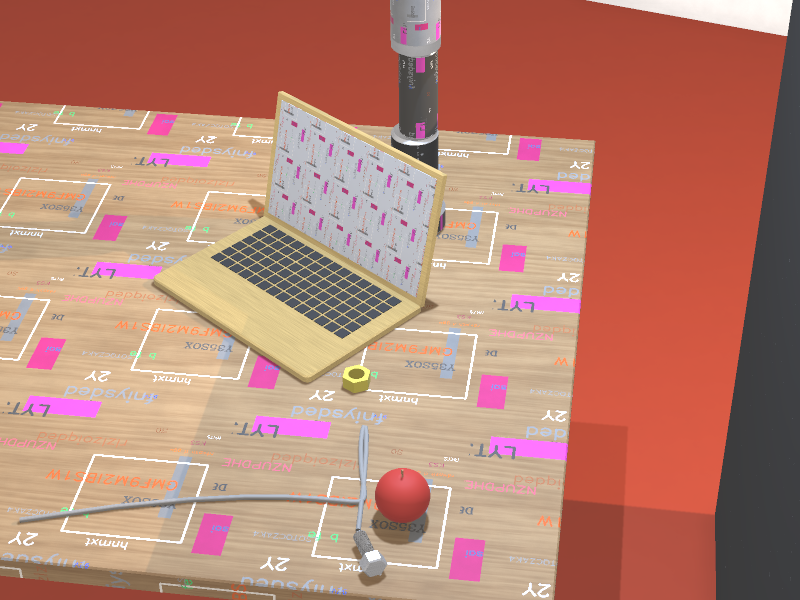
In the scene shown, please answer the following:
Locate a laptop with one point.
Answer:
(320, 247)

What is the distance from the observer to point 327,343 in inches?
82.12

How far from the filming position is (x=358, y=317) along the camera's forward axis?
212.9cm

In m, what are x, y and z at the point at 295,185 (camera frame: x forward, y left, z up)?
(2.259, 0.146, 0.160)

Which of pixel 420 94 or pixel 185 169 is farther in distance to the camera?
pixel 185 169

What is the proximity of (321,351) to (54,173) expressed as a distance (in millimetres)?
617

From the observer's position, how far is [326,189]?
221.7 cm

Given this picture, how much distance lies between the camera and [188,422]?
6.506 feet

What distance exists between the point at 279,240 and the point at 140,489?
50.9 cm

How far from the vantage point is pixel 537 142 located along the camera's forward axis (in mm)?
2500

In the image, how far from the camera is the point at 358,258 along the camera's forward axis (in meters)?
2.207

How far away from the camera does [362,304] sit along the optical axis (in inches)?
84.66

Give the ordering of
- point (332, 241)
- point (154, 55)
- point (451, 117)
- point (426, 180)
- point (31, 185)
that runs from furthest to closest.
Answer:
1. point (154, 55)
2. point (451, 117)
3. point (31, 185)
4. point (332, 241)
5. point (426, 180)

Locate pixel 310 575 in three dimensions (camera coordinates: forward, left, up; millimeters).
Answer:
(1778, 99, -304)

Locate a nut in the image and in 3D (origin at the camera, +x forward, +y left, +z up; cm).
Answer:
(356, 378), at (204.7, 5.5, -10.0)

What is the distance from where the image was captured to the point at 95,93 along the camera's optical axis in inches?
165.76

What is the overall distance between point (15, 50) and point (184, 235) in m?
2.301

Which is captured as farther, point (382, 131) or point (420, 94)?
point (382, 131)

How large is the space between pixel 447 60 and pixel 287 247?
2.174 meters
